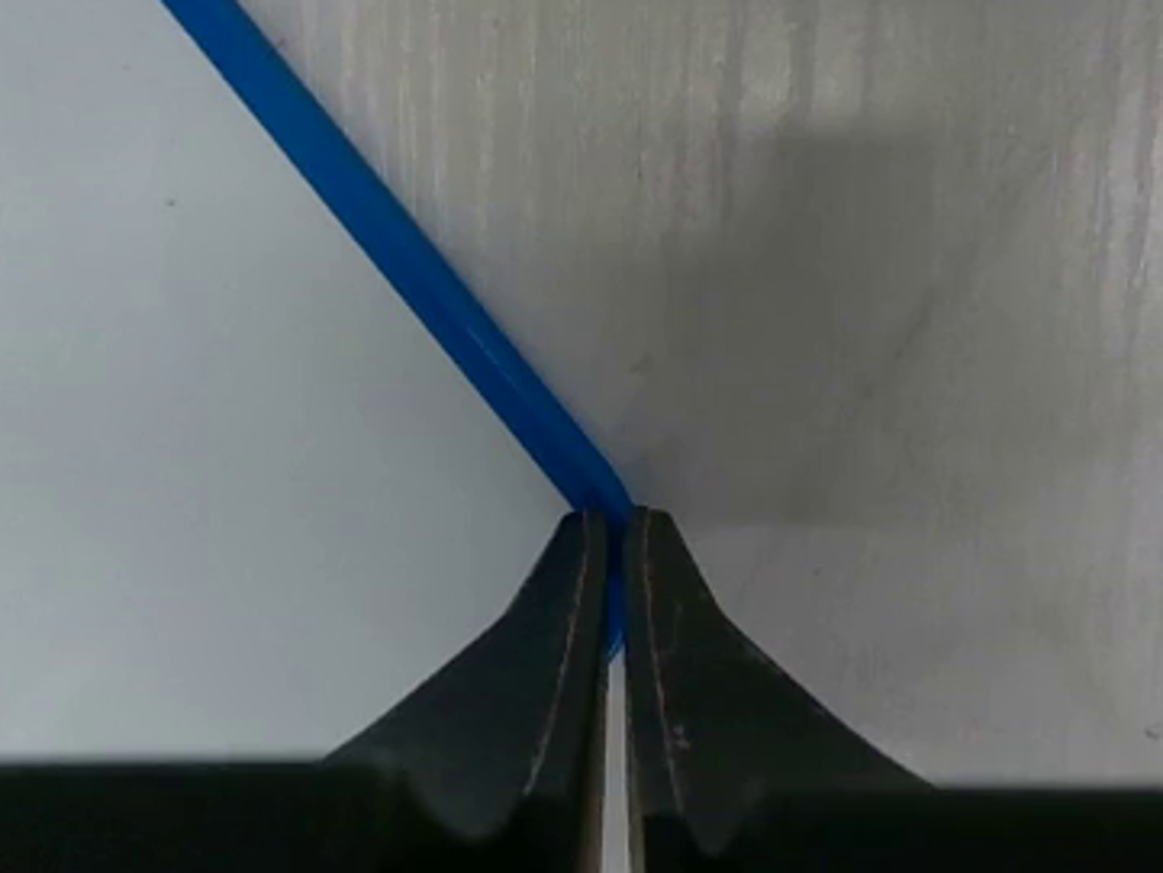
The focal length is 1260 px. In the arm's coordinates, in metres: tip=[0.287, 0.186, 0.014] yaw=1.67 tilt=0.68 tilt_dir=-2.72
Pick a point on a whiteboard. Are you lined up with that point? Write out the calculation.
Whiteboard: pixel (24, 433)
Going straight down, the gripper lands at: (627, 530)
Offset right in the image ≈ -0.086 m
Offset up in the image ≈ 0.008 m
Image right, in the arm's axes = (cos(yaw), sin(yaw)) = (cos(1.67), sin(1.67)) = (-0.099, 0.995)
Image up, in the arm's axes = (-sin(yaw), cos(yaw)) = (-0.995, -0.099)
Move = offset right * image right + offset up * image up = -0.086 * (-0.099, 0.995) + 0.008 * (-0.995, -0.099) = (0.001, -0.086) m
Target = tip + move = (0.287, 0.186) + (0.001, -0.086) = (0.288, 0.100) m
Length of the move = sqrt(0.001^2 + (-0.086)^2) = 0.086 m
Lined up (within 0.02 m)? 0.086 >= 0.02, so no
